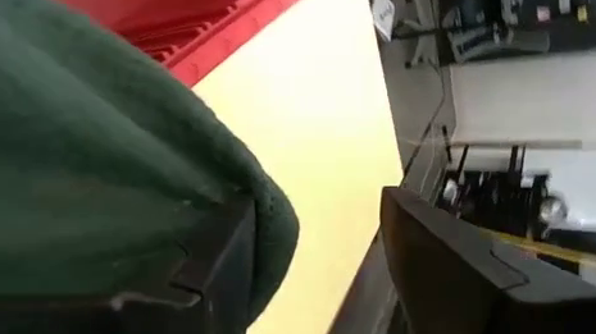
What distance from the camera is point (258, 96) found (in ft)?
2.005

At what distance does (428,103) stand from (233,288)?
4.412 m

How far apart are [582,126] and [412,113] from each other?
1.723 meters

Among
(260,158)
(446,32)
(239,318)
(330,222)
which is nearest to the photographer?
(239,318)

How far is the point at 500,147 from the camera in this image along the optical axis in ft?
14.869

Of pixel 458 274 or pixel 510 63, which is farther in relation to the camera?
pixel 510 63

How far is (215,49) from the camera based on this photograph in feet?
0.862

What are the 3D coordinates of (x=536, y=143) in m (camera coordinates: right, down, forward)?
(2.442, -0.243, 4.420)

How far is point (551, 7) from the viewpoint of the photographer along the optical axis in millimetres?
2424

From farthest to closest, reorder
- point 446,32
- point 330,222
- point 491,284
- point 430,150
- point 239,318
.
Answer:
point 430,150, point 446,32, point 330,222, point 239,318, point 491,284

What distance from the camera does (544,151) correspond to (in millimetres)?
4353

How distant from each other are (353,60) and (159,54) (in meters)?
0.682

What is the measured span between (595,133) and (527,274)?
4929 millimetres

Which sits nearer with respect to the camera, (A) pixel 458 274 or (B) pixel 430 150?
(A) pixel 458 274

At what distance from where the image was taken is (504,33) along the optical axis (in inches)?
104.17

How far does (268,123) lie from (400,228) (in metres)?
0.553

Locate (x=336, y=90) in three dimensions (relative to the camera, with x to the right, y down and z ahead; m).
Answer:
(0.074, -0.151, 0.820)

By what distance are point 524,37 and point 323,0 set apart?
2.384 meters

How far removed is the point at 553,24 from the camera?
247.2cm

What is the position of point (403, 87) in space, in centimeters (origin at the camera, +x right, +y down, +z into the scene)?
(91.5, -69.9, 369.3)

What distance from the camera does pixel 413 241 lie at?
3.38 inches

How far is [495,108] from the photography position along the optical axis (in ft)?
14.904

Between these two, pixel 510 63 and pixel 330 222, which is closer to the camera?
pixel 330 222
